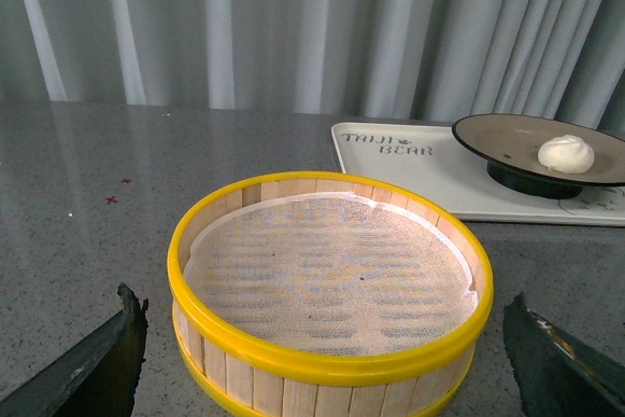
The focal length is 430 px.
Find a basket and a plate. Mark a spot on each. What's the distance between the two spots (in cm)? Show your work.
Basket: at (327, 397), depth ~ 21.7 cm
Plate: at (509, 140), depth ~ 58.3 cm
Gap in the image plane ~ 35.4 cm
Depth gap = 58.3 - 21.7 = 36.6 cm
Total distance = sqrt(gap in the image plane**2 + depth gap**2) = sqrt(35.4**2 + 36.6**2) = 50.9 cm
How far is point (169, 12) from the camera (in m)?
0.688
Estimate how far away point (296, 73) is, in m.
0.731
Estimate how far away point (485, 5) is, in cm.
63.1
